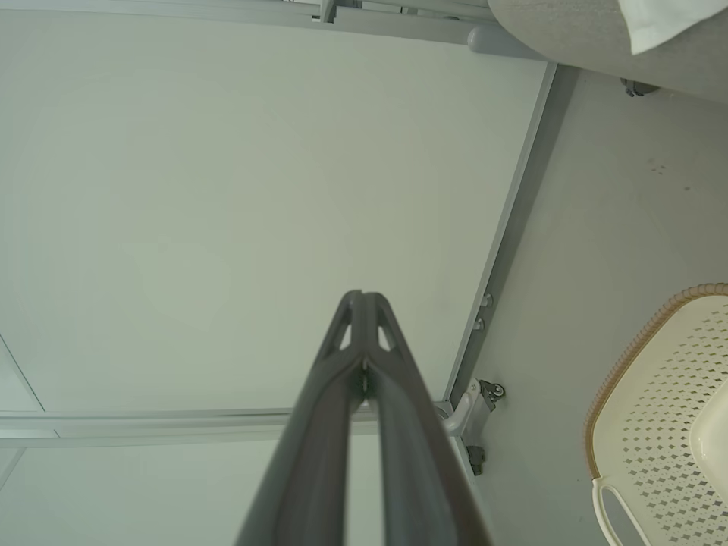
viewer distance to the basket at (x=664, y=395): 42.0cm
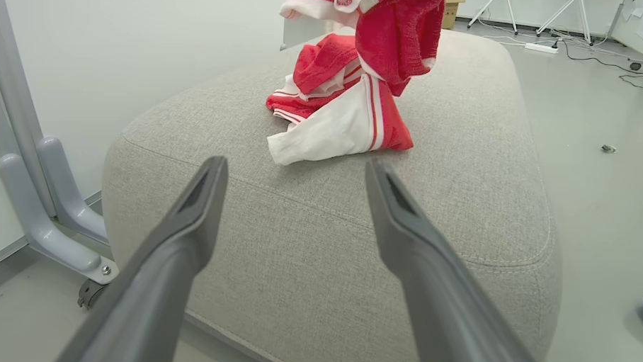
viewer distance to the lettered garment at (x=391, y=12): 29.9cm
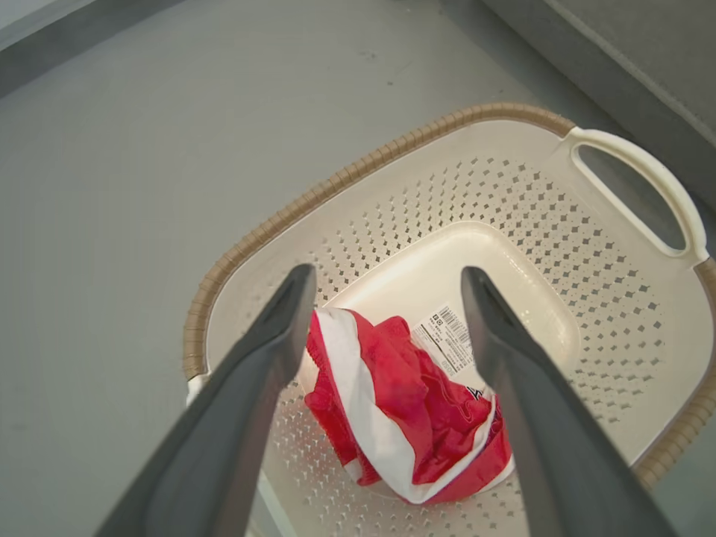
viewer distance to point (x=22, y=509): 34.6cm
